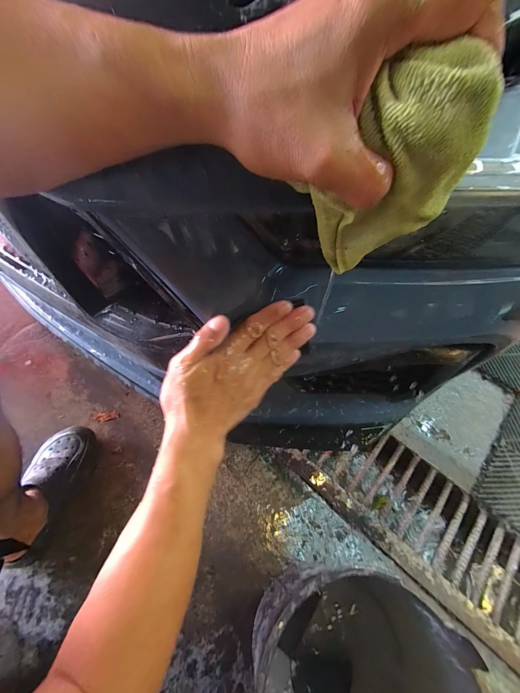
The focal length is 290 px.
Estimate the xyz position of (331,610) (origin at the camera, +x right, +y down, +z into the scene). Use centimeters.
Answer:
(13.3, 49.1, 53.2)

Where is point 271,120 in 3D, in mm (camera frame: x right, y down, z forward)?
(6, -110, 139)

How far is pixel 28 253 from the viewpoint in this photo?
421mm

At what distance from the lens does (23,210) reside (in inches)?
17.02

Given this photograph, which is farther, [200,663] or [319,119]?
[200,663]

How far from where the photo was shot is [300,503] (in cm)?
73.0

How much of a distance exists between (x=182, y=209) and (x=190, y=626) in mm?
765

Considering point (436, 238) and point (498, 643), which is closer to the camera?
point (436, 238)

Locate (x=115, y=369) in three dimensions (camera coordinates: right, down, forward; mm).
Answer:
(-322, 50, 633)

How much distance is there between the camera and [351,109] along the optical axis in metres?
0.138

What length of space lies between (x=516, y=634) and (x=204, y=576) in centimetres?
70.2

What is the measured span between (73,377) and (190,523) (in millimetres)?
759

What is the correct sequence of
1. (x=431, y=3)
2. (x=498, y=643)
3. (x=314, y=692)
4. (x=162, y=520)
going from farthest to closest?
1. (x=498, y=643)
2. (x=314, y=692)
3. (x=162, y=520)
4. (x=431, y=3)

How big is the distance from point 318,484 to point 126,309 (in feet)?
2.138

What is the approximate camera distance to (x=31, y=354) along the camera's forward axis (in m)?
0.849

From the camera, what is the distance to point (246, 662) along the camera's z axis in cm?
55.0

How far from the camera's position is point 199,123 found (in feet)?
0.499

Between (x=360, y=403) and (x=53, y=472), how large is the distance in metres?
0.687

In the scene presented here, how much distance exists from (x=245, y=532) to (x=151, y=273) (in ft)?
2.138

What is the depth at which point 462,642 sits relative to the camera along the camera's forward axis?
0.372 m

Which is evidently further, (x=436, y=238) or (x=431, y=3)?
(x=436, y=238)

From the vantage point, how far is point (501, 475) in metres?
0.778

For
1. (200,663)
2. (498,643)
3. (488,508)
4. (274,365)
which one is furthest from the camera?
(488,508)
